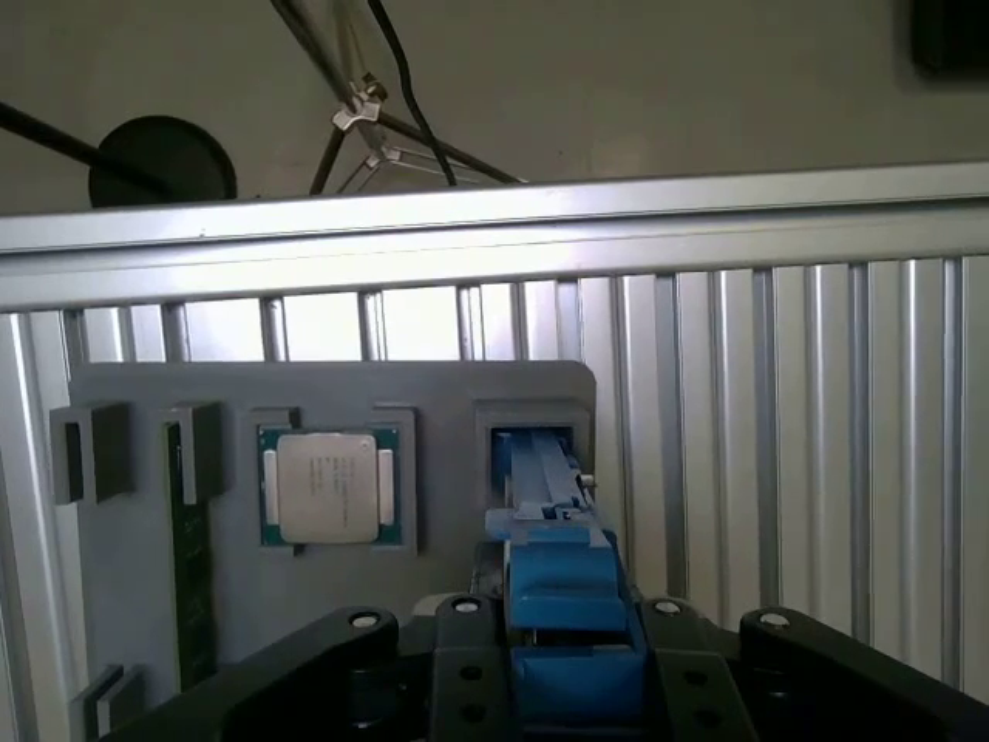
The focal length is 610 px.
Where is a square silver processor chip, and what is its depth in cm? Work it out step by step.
Pixel: (328, 470)
Opposite edges: (327, 433), (327, 543)
Size in pixels = 543 - 433 = 110 px
Real size ≈ 4.1 cm
Depth = focal length * real size / size in pixels = 610 * 4.1 / 110 = 22.7 cm
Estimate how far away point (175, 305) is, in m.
0.246
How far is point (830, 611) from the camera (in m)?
0.258
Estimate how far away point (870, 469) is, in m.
0.257
